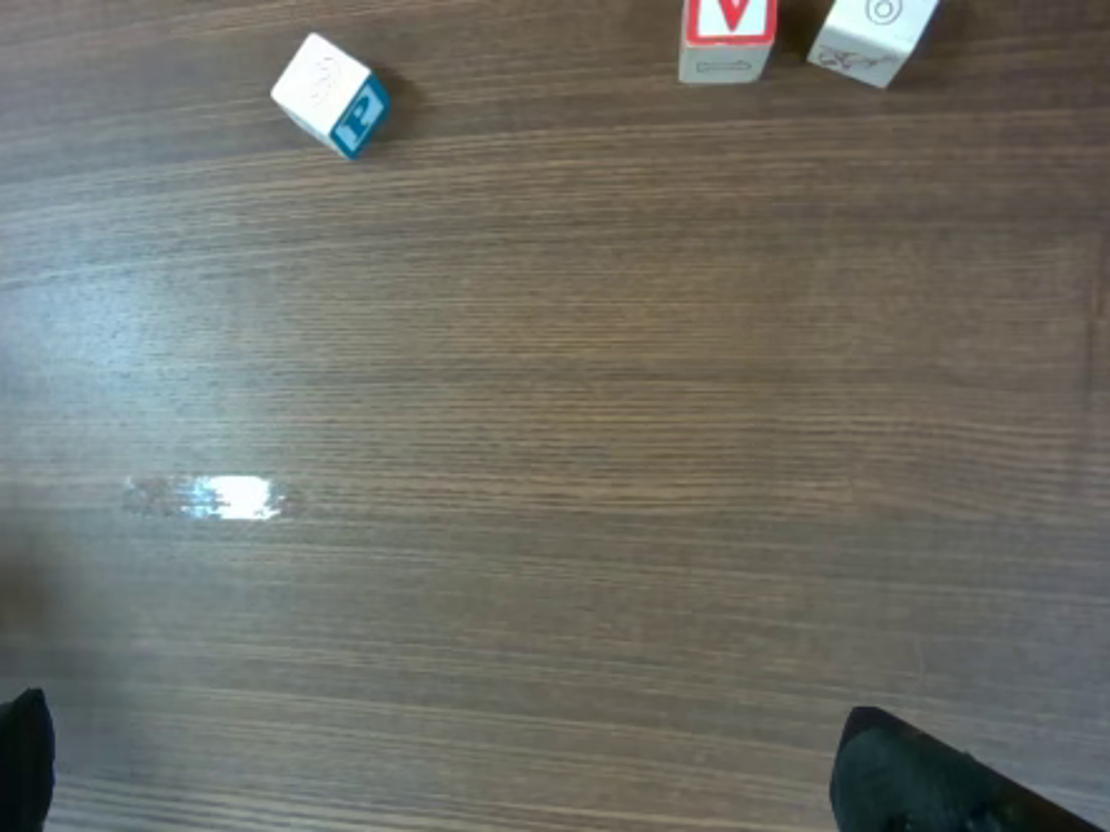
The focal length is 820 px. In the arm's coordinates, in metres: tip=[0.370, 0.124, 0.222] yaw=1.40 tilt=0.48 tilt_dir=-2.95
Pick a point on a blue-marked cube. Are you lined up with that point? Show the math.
Blue-marked cube: at (331, 96)
Going straight down, the gripper lands at: (551, 549)
Offset right in the image ~ -0.083 m
Offset up in the image ~ 0.175 m
Image right, in the arm's axes = (cos(yaw), sin(yaw)) = (cos(1.40), sin(1.40)) = (0.170, 0.985)
Image up, in the arm's axes = (-sin(yaw), cos(yaw)) = (-0.985, 0.170)
Move = offset right * image right + offset up * image up = -0.083 * (0.170, 0.985) + 0.175 * (-0.985, 0.170) = (-0.186, -0.052) m
Target = tip + move = (0.370, 0.124) + (-0.186, -0.052) = (0.184, 0.072) m
Length of the move = sqrt((-0.186)**2 + (-0.052)**2) = 0.193 m
Lined up (within 0.02 m)? 0.193 >= 0.02, so no
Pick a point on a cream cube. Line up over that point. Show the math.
Cream cube: at (737, 46)
Going straight down, the gripper lands at: (551, 549)
Offset right in the image ~ 0.067 m
Offset up in the image ~ 0.183 m
Image right, in the arm's axes = (cos(yaw), sin(yaw)) = (cos(1.40), sin(1.40)) = (0.170, 0.985)
Image up, in the arm's axes = (-sin(yaw), cos(yaw)) = (-0.985, 0.170)
Move = offset right * image right + offset up * image up = 0.067 * (0.170, 0.985) + 0.183 * (-0.985, 0.170) = (-0.169, 0.097) m
Target = tip + move = (0.370, 0.124) + (-0.169, 0.097) = (0.201, 0.221) m
Length of the move = sqrt((-0.169)**2 + 0.097**2) = 0.195 m
Lined up to begin with (within 0.02 m)? 0.195 >= 0.02, so no
